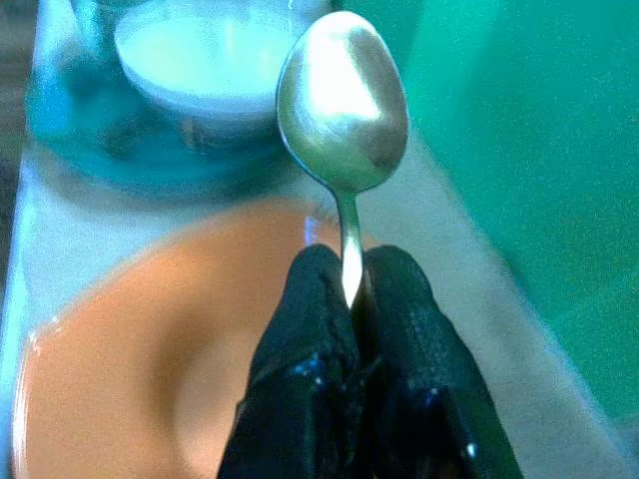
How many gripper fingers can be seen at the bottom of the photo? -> There are two gripper fingers.
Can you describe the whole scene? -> Two black gripper fingers pinch the handle of a metal spoon over a pale surface. A large orange dish sits at the lower left, and a blurry whitish bowl with teal dishware is at the upper left. A bright green surface fills the right side.
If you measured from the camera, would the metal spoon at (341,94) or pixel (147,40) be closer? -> the metal spoon at (341,94)
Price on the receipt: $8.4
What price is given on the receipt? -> $8.4
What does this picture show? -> A black gripper holds a shiny metal spoon upright above an orange dish, with more dishware behind it.
